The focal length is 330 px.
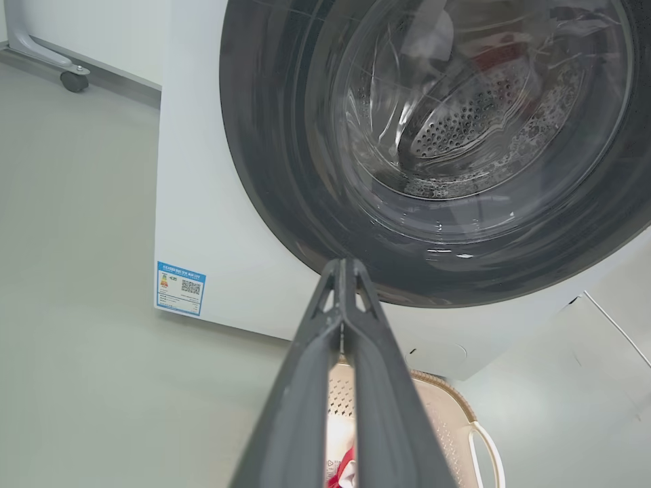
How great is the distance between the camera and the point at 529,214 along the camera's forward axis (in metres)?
0.40

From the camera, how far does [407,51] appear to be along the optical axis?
0.34 meters

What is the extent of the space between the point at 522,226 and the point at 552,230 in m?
0.04

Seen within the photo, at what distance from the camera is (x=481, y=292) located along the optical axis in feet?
1.50

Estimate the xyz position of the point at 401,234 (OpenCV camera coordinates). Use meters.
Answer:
(0.101, -0.012, 0.431)

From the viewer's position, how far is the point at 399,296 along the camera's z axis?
0.48m

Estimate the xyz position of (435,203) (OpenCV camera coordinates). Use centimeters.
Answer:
(14.3, -5.2, 42.8)

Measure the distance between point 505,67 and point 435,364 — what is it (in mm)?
527

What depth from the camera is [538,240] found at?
409 mm

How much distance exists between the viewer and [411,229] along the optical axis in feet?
1.41

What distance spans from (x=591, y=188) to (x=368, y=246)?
0.27 m

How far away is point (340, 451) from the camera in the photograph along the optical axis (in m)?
0.42

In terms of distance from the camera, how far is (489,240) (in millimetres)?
425

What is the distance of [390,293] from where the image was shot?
47.2cm

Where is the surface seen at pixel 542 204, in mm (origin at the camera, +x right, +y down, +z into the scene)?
(268, -49, 395)
